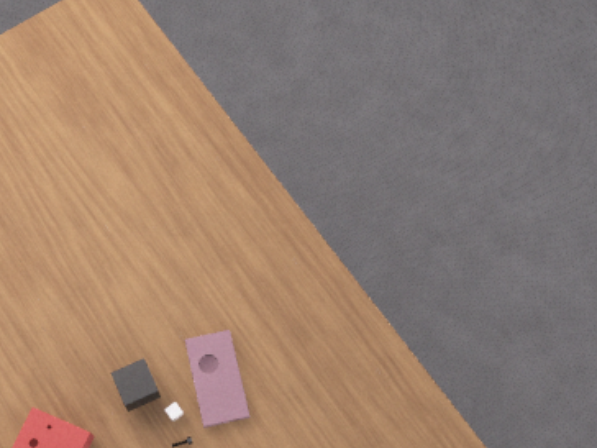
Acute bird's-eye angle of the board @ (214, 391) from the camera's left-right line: 76°
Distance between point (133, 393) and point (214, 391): 11 cm
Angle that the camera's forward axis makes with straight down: 23°
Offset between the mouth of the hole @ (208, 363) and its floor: 1 cm
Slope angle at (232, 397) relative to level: 0°
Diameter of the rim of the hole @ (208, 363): 3 cm
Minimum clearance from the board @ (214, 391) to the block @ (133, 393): 5 cm
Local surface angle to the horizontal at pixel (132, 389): 1°
